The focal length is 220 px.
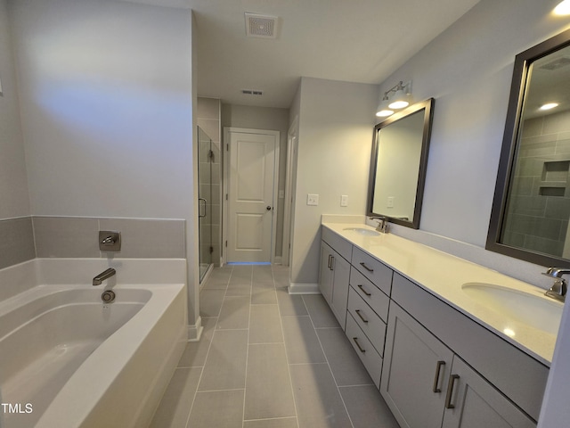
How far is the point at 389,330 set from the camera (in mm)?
1229

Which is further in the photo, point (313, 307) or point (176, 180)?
point (313, 307)

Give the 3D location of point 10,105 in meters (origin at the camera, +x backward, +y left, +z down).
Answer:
(-1.37, 1.71, -0.67)

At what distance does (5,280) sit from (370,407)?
2330 mm

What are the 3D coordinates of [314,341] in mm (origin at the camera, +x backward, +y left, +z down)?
(-1812, -245, 1051)

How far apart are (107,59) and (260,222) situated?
2.46 metres

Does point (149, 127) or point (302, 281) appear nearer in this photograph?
point (149, 127)

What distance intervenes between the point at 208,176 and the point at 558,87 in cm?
300

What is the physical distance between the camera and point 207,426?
3.81ft

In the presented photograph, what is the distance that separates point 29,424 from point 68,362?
1.31 ft

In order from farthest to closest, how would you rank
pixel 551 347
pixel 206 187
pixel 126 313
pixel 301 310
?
1. pixel 206 187
2. pixel 301 310
3. pixel 126 313
4. pixel 551 347

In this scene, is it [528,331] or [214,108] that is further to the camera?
[214,108]

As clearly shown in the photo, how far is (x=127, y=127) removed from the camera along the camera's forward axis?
1521mm

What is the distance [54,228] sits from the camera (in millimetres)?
1538

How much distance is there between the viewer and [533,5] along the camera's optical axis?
1.07 m

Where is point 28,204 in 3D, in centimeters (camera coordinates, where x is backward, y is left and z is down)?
(-149, 173, -6)

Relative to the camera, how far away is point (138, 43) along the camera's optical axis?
1486 mm

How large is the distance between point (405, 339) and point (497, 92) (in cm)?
143

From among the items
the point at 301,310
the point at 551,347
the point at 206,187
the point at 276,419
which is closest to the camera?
the point at 551,347

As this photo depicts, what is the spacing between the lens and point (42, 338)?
4.39 ft

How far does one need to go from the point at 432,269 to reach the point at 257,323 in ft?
4.94

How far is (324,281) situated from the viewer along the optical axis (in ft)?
7.79

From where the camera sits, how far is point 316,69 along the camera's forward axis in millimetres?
2135
